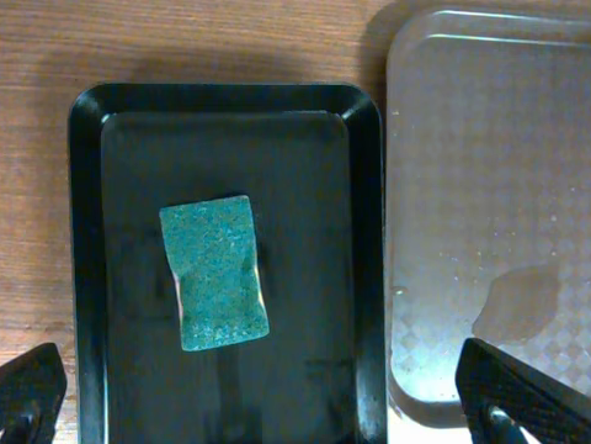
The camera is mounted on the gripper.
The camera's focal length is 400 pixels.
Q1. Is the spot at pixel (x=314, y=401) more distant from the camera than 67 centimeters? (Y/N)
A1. N

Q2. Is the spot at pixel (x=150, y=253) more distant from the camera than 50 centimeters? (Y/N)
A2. N

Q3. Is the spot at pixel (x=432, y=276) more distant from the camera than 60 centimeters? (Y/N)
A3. N

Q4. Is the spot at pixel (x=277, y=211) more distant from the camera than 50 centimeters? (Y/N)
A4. N

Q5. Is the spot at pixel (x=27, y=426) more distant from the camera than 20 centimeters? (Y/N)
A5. N

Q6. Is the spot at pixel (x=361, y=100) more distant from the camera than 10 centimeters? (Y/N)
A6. Y

